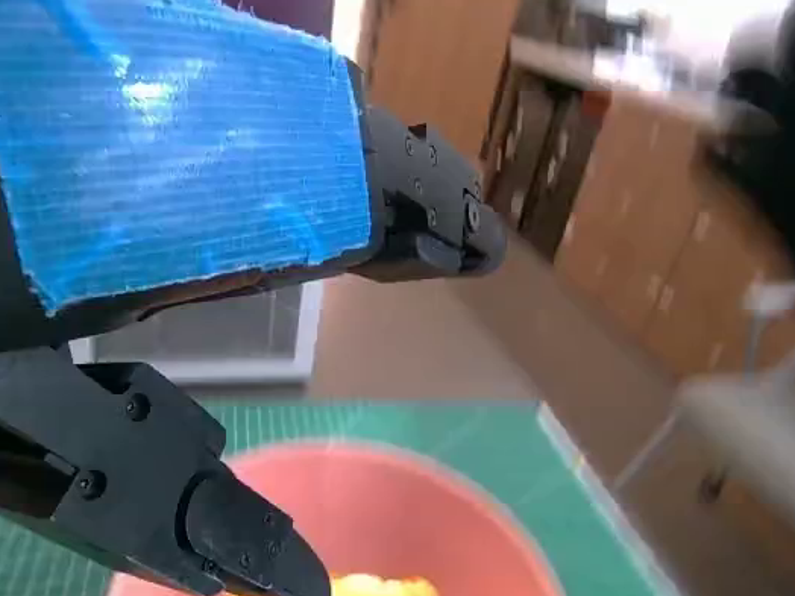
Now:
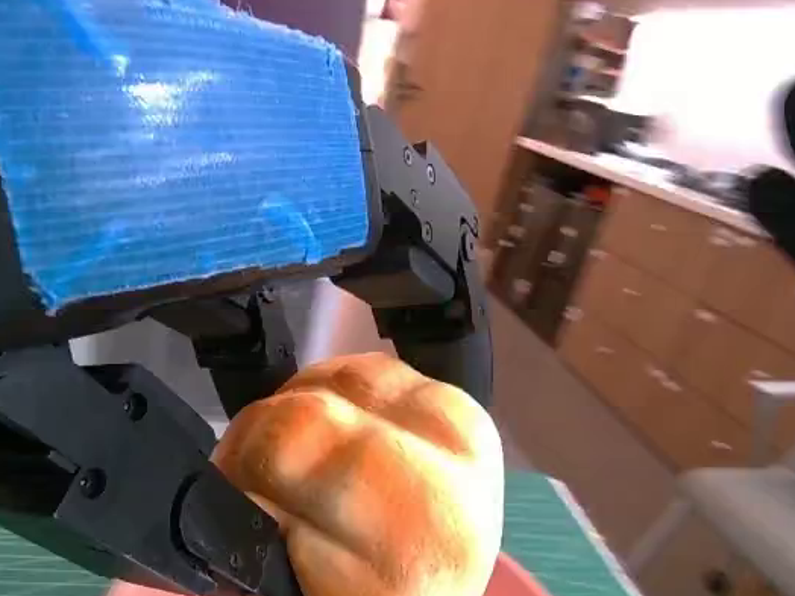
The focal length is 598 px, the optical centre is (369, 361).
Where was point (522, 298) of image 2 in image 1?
[520, 215]
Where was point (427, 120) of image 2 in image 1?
[412, 37]
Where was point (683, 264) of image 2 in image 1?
[679, 174]
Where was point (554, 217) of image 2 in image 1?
[547, 131]
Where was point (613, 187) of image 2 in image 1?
[605, 98]
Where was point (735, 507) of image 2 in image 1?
[725, 418]
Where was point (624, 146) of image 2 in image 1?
[618, 49]
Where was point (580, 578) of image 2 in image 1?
[560, 507]
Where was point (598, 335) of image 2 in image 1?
[594, 252]
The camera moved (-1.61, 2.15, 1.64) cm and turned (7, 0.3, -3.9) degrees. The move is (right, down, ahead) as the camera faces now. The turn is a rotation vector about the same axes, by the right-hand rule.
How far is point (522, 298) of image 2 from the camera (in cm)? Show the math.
Same point in image 1: (520, 215)
Lens distortion: small
Without the rotation = (520, 215) rotated by (-7, -0.3, 3.9) degrees = (520, 301)
Shift in y = 301 - 298 = 3 px, too small to triangulate
Depth ≈ 319.2 cm
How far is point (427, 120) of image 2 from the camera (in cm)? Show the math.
Same point in image 1: (412, 37)
Lens distortion: small
Without the rotation = (412, 37) rotated by (-7, -0.3, 3.9) degrees = (425, 129)
Shift in y = 129 - 120 = 9 px, too small to triangulate
Depth ≈ 354.3 cm
